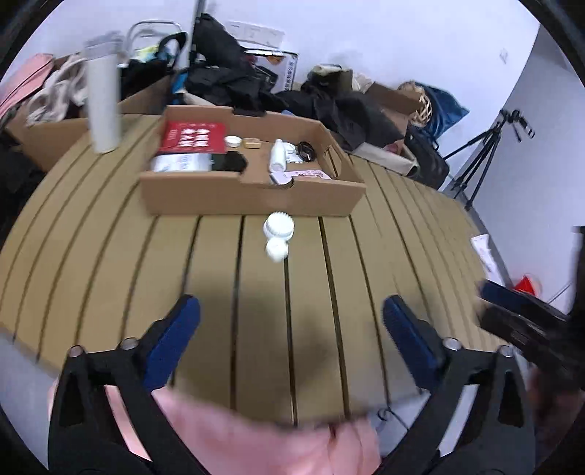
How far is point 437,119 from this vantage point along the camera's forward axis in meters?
0.767

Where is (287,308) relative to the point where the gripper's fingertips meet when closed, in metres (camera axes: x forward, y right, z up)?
(0.110, -0.003, -0.050)

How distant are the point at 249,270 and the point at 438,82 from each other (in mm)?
1226

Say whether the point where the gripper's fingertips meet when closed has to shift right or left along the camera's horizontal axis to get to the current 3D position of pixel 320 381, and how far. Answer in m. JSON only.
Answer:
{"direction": "right", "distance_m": 0.032}

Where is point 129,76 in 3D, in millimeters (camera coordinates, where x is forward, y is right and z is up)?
(383, -441, 429)

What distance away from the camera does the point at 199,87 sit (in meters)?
0.481

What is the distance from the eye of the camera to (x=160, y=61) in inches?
18.09

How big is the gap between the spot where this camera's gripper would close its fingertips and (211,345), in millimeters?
122

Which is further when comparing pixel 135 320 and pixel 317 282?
pixel 317 282

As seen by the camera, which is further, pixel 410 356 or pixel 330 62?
pixel 330 62

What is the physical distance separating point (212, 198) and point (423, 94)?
3.340 ft

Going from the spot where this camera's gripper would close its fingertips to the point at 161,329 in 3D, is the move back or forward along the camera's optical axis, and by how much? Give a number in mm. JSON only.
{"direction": "back", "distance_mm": 57}

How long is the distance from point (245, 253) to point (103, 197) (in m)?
0.233

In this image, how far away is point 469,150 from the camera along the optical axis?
103.6 centimetres

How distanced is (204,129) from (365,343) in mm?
412

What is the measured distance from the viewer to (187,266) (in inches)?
9.17

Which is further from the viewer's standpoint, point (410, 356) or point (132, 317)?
point (132, 317)

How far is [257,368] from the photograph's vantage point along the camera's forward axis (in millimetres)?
189

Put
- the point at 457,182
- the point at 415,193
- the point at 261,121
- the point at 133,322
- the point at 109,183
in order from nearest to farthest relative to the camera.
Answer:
the point at 133,322
the point at 109,183
the point at 261,121
the point at 415,193
the point at 457,182

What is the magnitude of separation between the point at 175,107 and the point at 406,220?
50.6 cm

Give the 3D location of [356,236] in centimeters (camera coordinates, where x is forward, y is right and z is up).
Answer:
(35.1, 10.6, -0.6)

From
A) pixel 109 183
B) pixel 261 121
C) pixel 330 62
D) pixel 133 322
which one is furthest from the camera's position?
pixel 330 62

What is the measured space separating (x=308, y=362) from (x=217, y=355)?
94 mm

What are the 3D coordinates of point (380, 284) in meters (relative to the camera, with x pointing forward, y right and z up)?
(0.303, 0.130, -0.075)

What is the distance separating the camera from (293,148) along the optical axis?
43.3cm

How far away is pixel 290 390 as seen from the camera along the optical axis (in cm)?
18.3

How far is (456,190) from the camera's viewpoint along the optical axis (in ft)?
3.497
